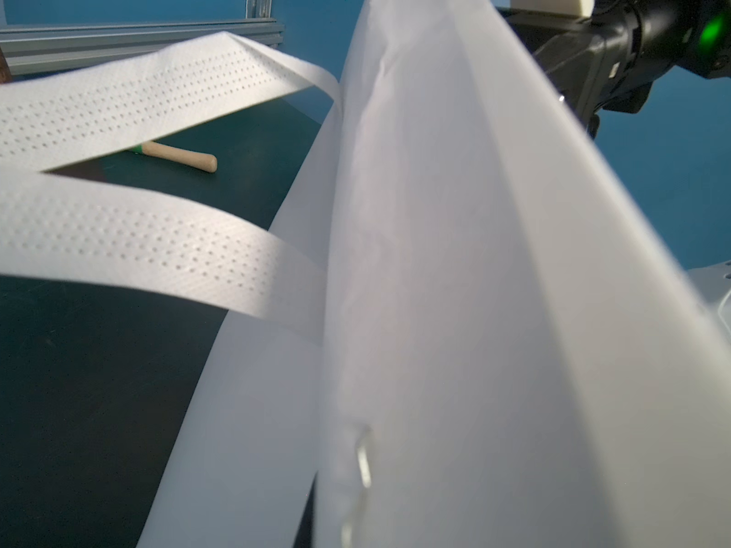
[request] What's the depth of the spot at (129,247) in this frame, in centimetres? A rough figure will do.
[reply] 6
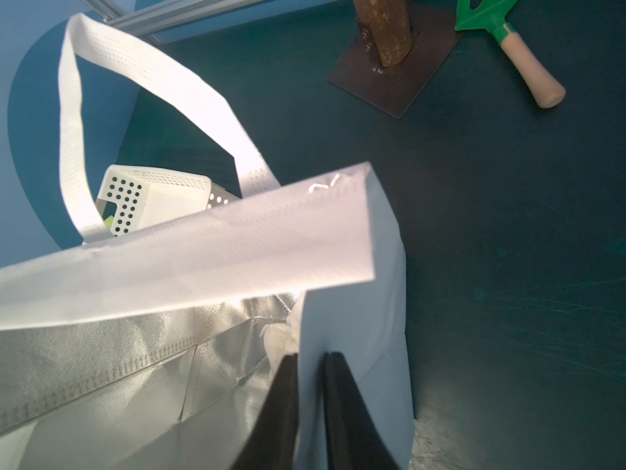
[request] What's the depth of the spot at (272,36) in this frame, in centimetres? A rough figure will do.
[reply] 48
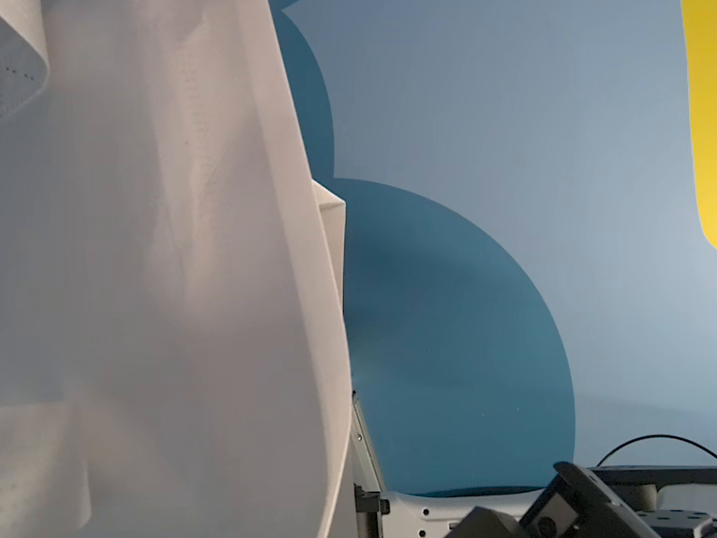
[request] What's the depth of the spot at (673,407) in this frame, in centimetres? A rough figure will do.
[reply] 68
